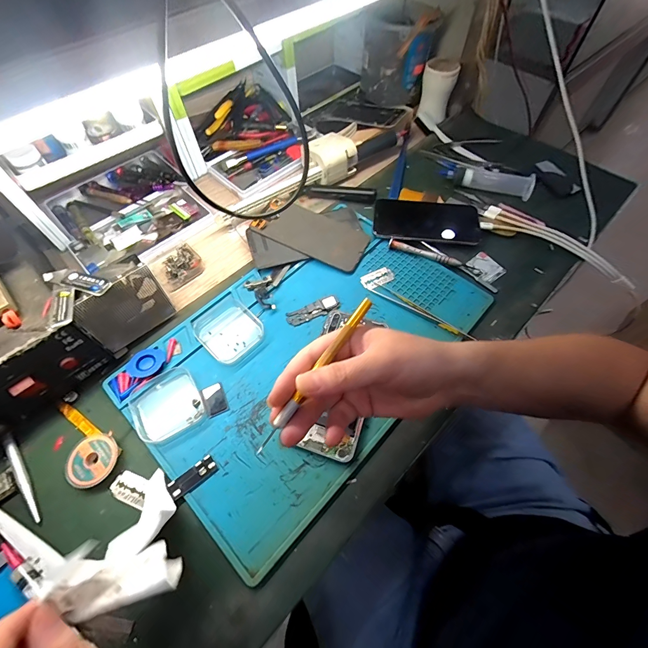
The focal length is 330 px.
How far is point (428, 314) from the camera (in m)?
0.376
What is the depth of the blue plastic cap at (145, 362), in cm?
35.0
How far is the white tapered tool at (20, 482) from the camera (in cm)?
30.4
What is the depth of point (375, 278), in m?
0.413
